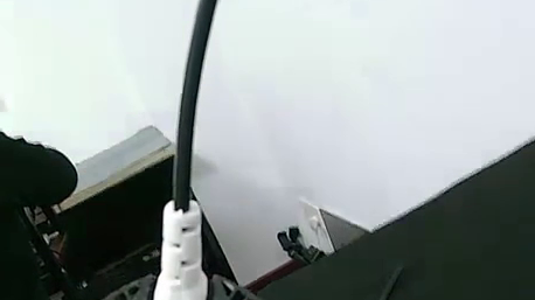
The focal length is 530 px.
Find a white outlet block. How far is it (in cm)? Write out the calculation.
Position in the image: (311, 223)
Opposite edges: (301, 198), (320, 249)
Size in the image = √((320 - 301)² + (249 - 198)²) = 54 px
Real size ≈ 14.5 cm
Depth = focal length × real size / size in the image = 530 × 14.5 / 54 = 142.3 cm
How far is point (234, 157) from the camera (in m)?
1.467
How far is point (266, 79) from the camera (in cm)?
119.4
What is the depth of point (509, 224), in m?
0.407
